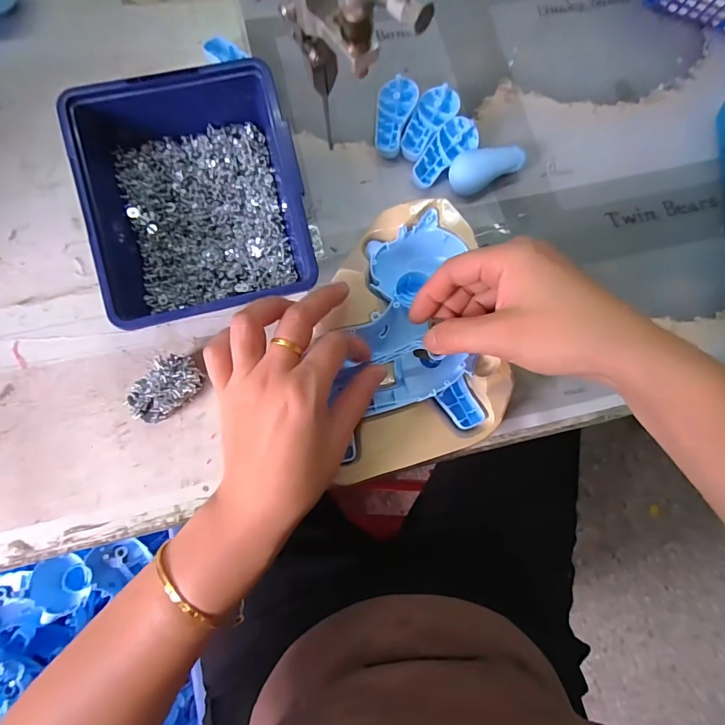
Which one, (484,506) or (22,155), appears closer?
(22,155)

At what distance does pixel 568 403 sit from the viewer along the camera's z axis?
338mm

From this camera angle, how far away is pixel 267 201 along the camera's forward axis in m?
0.327

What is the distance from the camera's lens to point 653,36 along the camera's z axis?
0.399m

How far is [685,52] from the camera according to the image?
0.398 meters

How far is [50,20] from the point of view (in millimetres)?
374

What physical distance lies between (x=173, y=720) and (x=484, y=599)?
0.467m

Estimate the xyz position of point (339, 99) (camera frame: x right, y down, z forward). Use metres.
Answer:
(-0.021, -0.238, 0.378)

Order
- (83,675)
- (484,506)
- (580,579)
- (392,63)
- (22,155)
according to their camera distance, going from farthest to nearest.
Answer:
1. (580,579)
2. (484,506)
3. (392,63)
4. (22,155)
5. (83,675)

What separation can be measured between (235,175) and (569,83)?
317 millimetres

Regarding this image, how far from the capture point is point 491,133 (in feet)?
1.242

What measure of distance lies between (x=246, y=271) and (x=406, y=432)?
0.177m

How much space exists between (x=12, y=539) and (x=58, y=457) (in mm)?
62

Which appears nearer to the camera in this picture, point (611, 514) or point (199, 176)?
point (199, 176)

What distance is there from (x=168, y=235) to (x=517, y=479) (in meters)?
0.439

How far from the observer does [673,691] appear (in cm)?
94.4

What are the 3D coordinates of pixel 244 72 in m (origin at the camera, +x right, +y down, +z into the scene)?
(-0.081, -0.200, 0.287)

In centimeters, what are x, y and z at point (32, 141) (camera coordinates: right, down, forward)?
(-27.4, -18.3, 34.6)

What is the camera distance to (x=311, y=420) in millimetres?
227

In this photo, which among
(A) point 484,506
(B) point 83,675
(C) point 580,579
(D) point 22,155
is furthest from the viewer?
(C) point 580,579

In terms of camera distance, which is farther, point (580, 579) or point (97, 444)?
point (580, 579)

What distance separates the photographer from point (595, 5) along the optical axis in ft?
1.314
